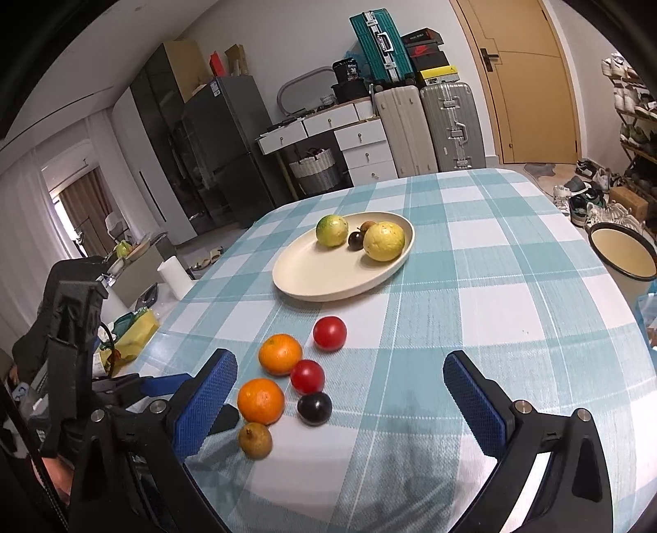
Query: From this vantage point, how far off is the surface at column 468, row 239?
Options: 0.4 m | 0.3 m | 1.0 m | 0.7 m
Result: 0.3 m
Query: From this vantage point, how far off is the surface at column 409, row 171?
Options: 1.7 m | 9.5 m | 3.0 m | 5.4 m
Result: 1.7 m
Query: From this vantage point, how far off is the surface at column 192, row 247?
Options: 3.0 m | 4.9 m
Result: 3.0 m
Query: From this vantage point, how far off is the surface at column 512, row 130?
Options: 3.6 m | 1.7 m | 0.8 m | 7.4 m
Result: 1.7 m
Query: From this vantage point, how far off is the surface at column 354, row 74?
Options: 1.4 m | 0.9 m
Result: 1.4 m
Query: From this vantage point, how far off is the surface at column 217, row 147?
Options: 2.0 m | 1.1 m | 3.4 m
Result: 2.0 m
